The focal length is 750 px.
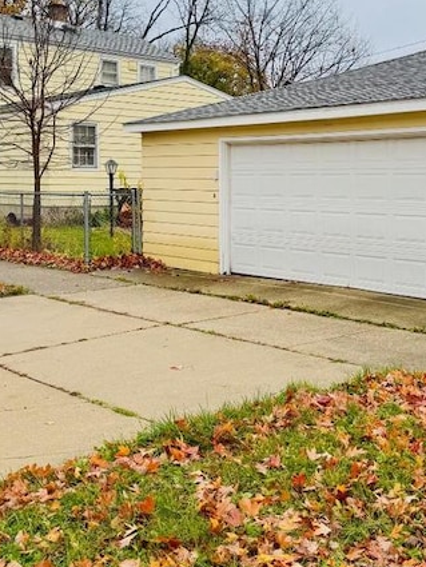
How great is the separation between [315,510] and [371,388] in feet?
6.44

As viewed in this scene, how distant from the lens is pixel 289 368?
19.7ft

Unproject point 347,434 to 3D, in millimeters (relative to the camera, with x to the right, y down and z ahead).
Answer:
(766, 847, 4324)

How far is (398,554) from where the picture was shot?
3.03 m

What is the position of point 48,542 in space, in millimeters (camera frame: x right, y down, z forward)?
(-669, 1054, 3247)

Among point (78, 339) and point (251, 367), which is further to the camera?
point (78, 339)

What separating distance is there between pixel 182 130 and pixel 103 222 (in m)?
7.38

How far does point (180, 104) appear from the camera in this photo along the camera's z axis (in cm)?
2149

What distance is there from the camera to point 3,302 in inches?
368

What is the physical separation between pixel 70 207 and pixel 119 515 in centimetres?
1597

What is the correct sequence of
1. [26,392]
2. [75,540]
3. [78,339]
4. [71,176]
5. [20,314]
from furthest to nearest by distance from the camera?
[71,176]
[20,314]
[78,339]
[26,392]
[75,540]

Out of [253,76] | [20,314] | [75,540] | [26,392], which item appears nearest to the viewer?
[75,540]

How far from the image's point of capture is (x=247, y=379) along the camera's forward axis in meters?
5.71

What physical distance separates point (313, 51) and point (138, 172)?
16759mm

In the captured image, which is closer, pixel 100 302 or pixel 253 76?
pixel 100 302

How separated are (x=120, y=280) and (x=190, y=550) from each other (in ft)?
26.0

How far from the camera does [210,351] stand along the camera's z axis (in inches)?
260

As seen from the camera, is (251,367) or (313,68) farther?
(313,68)

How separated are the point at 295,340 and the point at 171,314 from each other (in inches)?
72.9

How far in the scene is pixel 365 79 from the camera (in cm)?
1059

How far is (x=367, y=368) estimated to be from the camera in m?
5.91

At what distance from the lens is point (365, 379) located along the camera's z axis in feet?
18.1

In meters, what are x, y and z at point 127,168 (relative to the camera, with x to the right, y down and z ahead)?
(-2.38, -3.22, 20.97)
